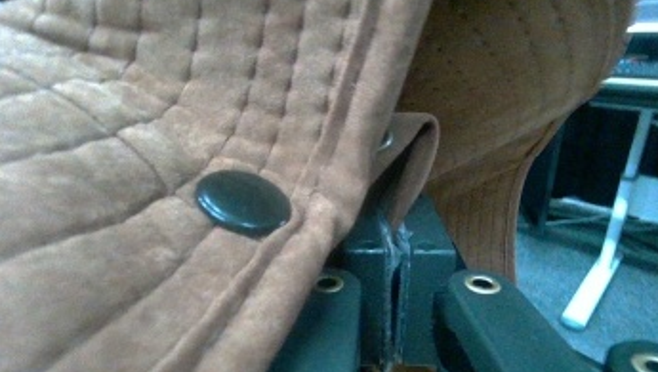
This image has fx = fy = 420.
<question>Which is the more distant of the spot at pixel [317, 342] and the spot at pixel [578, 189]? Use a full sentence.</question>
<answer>Measured from the camera, the farther of the spot at pixel [317, 342] and the spot at pixel [578, 189] is the spot at pixel [578, 189].</answer>
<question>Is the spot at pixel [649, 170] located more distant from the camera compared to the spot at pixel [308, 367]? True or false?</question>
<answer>true</answer>
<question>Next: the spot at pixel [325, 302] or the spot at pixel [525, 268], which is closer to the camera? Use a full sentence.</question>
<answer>Of the spot at pixel [325, 302] and the spot at pixel [525, 268], the one in front from the camera's view is the spot at pixel [325, 302].</answer>
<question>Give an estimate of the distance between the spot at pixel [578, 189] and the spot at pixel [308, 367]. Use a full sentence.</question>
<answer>The spot at pixel [578, 189] and the spot at pixel [308, 367] are 2.0 meters apart.</answer>
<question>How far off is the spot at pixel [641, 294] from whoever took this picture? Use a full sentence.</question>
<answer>The estimated depth of the spot at pixel [641, 294] from the camera is 1.4 meters.</answer>
